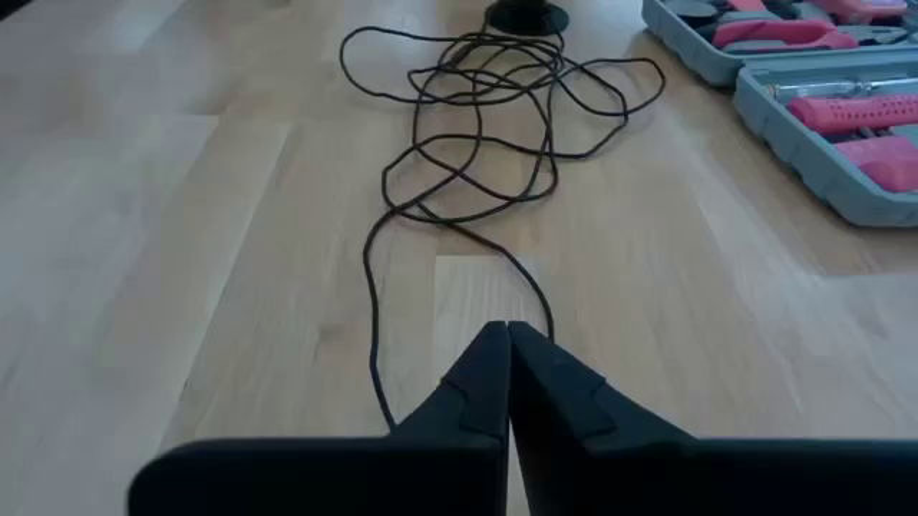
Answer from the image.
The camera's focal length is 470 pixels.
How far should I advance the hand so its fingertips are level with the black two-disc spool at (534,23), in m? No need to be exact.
0.30 m.
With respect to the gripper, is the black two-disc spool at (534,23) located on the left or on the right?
Right.
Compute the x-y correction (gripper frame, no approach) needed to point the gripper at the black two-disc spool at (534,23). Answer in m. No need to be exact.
0.04 m right / 0.10 m up.
